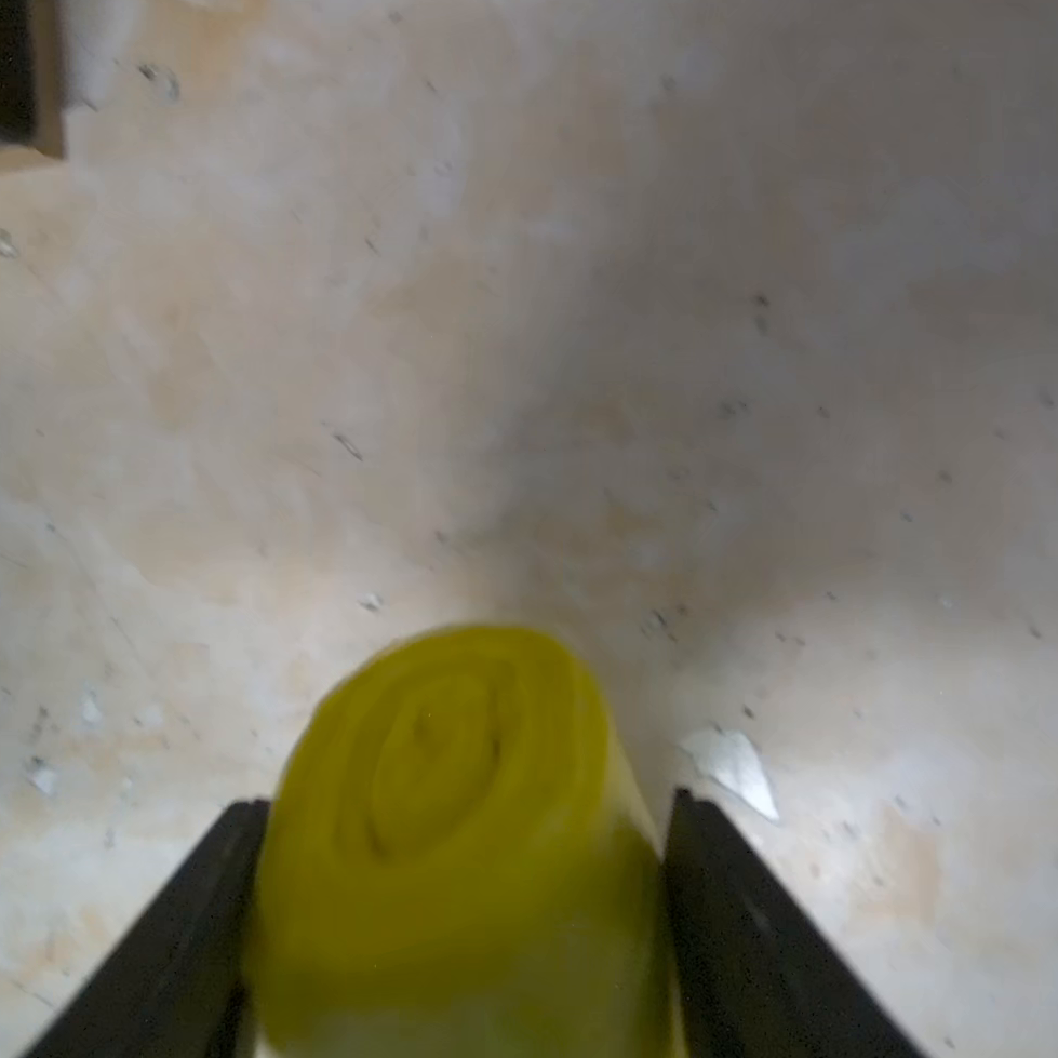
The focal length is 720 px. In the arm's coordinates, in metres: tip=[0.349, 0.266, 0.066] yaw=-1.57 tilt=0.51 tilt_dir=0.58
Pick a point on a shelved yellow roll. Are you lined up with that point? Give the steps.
Shelved yellow roll: pixel (455, 950)
Where the gripper would land: (454, 841)
Gap right in the picture ≈ 0.008 m
Gap up in the picture ≈ 0.006 m (measured in the arm's xy plane; from this camera angle, the point appears below the landing spot)
Picture right, in the arm's axes = (cos(yaw), sin(yaw)) = (cos(-1.57), sin(-1.57)) = (0.001, -1.000)
Picture up, in the arm's axes = (-sin(yaw), cos(yaw)) = (1.000, 0.001)
Move = gap right × picture right + gap up × picture up = 0.008 × (0.001, -1.000) + 0.006 × (1.000, 0.001) = (0.006, -0.008) m
New position = tip + move = (0.349, 0.266) + (0.006, -0.008) = (0.355, 0.258) m
Distance to move = √(0.006² + (-0.008)²) = 0.010 m
Lined up (within 0.02 m)? 0.010 < 0.02, so yes
